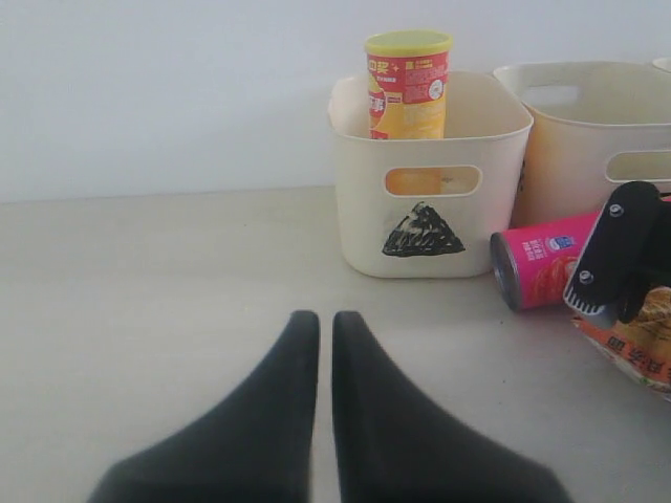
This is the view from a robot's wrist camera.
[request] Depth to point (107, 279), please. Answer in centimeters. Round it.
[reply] 52
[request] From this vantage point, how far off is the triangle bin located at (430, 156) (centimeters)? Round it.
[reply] 41
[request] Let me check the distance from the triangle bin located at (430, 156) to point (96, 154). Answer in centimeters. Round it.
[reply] 45
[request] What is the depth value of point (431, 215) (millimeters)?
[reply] 447
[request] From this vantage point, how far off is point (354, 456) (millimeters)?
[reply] 60
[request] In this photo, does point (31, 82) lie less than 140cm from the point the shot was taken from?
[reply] yes
